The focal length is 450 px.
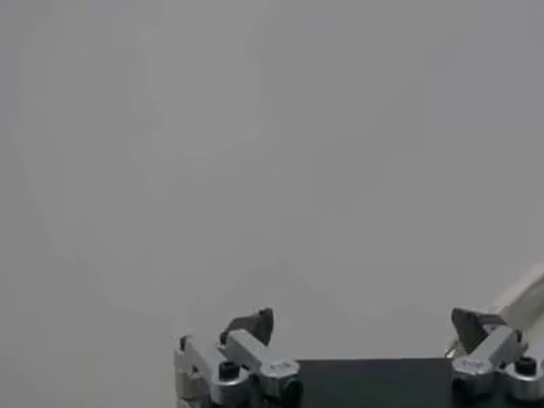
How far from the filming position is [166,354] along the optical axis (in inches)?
21.56

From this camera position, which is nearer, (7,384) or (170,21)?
(7,384)

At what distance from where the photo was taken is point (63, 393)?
1.759 ft

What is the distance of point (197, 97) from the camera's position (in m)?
0.609

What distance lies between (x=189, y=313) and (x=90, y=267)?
0.127m

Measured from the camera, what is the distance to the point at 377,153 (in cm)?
60.9

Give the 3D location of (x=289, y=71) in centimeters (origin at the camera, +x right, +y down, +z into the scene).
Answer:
(2.6, -18.0, 62.0)

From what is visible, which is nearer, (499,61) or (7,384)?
(7,384)

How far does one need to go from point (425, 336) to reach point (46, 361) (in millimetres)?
456

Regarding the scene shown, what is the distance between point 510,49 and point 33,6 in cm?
64.9

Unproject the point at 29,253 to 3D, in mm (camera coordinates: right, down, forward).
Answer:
(-275, 57, 555)

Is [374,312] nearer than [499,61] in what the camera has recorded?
Yes

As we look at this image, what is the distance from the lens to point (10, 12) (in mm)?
595

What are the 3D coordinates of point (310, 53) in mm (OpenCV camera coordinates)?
(56, -208, 625)

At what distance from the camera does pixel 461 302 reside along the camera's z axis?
1.903ft

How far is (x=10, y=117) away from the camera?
578 mm

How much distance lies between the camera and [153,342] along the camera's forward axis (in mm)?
548

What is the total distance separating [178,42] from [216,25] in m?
0.056

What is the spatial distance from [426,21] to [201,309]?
0.509 m

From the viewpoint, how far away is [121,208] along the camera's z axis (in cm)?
57.1

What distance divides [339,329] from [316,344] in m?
0.035
